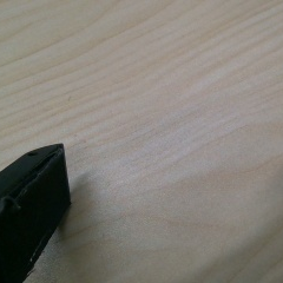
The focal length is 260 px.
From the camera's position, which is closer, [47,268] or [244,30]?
[47,268]

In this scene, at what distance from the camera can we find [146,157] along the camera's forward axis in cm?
12.8

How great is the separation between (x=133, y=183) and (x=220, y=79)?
3.01 inches

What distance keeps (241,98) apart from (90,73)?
0.285ft

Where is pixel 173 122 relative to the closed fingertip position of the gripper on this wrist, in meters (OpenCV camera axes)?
(-0.005, -0.012, 0.024)

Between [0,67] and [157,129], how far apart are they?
10.1 centimetres

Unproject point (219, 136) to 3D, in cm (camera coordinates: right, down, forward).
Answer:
(4.0, -0.3, 12.9)

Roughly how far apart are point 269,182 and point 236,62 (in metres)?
0.073

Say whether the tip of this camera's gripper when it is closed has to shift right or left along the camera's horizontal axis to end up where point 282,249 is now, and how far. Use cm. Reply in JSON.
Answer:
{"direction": "right", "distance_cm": 4.0}

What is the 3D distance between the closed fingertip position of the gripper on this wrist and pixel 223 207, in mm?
33

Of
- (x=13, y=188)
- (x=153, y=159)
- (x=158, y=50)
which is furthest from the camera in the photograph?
(x=158, y=50)

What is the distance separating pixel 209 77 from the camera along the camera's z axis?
0.144 m

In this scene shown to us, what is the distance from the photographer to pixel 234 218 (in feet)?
0.367

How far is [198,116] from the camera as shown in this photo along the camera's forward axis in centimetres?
13.4

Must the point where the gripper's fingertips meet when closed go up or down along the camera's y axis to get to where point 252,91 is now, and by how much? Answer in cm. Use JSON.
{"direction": "up", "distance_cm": 3.0}

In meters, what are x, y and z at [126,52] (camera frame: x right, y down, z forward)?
(-0.009, -0.054, 0.156)

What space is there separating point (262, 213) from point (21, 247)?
96 millimetres

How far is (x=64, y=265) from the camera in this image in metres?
0.112

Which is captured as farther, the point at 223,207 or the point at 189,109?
the point at 189,109

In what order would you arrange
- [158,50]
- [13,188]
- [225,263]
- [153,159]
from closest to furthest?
[13,188], [225,263], [153,159], [158,50]

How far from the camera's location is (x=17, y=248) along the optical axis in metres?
0.070

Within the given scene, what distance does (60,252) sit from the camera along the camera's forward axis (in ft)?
0.375

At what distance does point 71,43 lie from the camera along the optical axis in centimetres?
16.2

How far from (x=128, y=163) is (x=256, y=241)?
6.9cm

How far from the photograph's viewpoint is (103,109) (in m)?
0.141

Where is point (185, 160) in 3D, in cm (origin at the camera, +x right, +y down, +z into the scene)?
(2.2, 1.0, 12.5)

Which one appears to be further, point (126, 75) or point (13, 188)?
point (126, 75)
